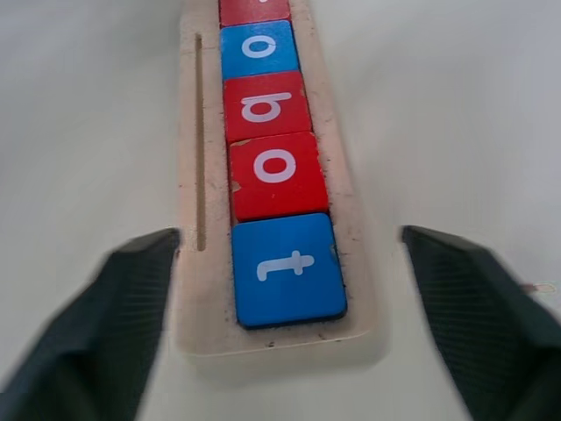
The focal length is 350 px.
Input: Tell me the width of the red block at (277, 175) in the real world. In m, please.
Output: 0.030 m
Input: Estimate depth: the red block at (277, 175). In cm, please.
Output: 11.7 cm
